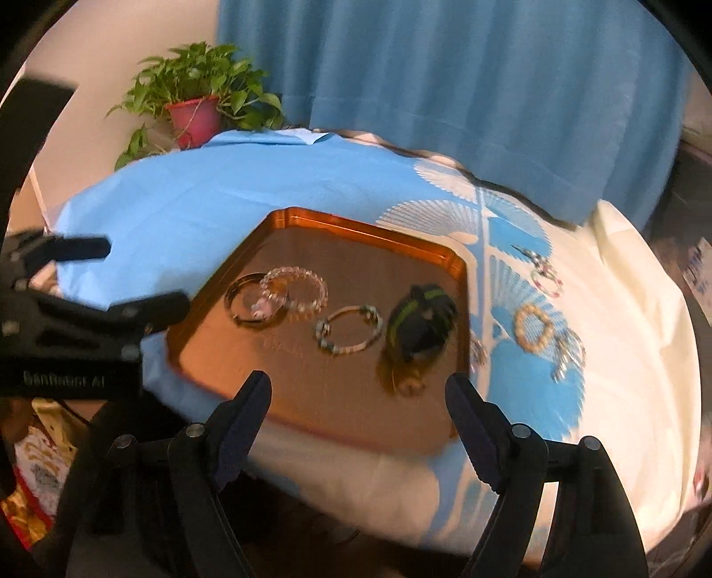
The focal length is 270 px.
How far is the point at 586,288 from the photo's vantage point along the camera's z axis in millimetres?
362

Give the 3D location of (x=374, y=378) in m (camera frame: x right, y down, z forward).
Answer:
(0.014, 0.063, 0.215)

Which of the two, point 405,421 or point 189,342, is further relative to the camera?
point 189,342

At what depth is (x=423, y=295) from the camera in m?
0.190

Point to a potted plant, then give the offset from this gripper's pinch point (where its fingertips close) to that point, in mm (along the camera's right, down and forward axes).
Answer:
(196,111), offset (-368, -470, 306)

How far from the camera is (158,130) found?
0.498 metres

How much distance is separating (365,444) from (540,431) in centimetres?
16.6

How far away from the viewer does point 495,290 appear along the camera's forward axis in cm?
31.2

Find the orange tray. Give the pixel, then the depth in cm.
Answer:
(356, 231), 34.3 cm

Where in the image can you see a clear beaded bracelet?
(312, 285)

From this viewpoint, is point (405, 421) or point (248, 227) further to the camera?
point (248, 227)

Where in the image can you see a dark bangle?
[235, 307]

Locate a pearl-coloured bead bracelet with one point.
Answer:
[533, 329]

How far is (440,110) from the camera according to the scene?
509 mm

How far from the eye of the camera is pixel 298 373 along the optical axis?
210 millimetres

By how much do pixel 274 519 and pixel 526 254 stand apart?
1.553 feet

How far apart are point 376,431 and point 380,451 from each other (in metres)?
0.017

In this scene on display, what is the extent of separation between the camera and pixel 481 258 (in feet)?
1.159

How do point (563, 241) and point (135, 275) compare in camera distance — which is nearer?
point (135, 275)

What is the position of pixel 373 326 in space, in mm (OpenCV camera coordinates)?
(15, 23, 249)

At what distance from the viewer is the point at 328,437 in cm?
17.6

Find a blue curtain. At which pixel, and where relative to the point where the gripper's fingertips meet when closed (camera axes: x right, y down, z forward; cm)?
[445, 80], offset (20.0, -53.6, 31.9)

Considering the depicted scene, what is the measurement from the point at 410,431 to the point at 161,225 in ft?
1.333
